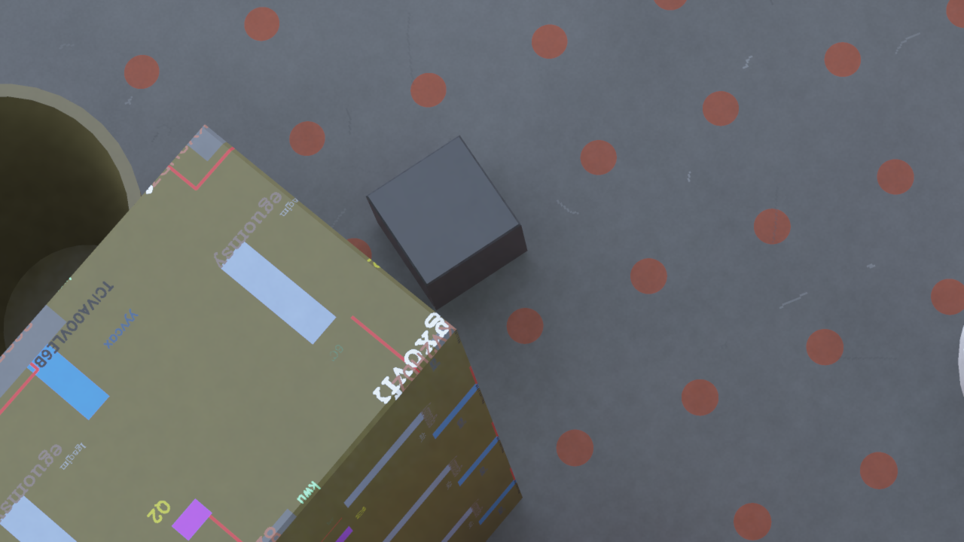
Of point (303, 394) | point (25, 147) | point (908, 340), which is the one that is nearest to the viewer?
point (303, 394)

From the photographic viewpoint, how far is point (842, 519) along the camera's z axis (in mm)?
696

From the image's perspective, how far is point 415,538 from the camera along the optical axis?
0.615 m

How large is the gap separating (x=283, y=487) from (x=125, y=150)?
0.248 meters

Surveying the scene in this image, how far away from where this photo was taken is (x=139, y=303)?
51.1cm

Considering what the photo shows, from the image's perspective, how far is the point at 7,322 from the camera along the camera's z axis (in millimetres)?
719

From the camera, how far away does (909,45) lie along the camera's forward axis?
0.723 m

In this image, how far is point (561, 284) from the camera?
2.346ft

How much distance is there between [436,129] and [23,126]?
12.4cm

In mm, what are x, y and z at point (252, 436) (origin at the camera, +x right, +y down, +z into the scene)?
(-41, 30, 504)

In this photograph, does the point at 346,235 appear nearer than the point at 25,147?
No

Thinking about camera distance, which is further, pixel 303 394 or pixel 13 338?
pixel 13 338

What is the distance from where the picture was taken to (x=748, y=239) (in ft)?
2.343

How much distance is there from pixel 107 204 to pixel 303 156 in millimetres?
65

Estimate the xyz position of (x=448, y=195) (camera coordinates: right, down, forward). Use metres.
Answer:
(-0.008, -0.019, 0.694)

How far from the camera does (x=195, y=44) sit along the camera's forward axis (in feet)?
2.419

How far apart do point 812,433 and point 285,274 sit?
9.00 inches
